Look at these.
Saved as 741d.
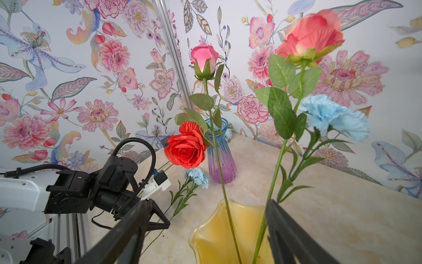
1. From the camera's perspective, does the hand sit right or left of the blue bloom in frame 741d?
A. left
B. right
A
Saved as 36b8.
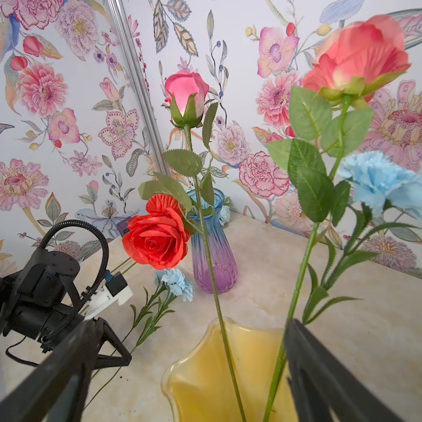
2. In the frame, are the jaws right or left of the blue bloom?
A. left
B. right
A
